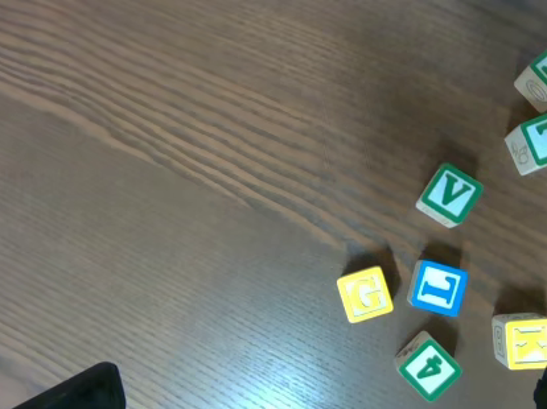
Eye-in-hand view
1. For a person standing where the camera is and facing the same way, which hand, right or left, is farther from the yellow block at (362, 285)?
left
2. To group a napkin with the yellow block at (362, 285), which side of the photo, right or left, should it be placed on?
right
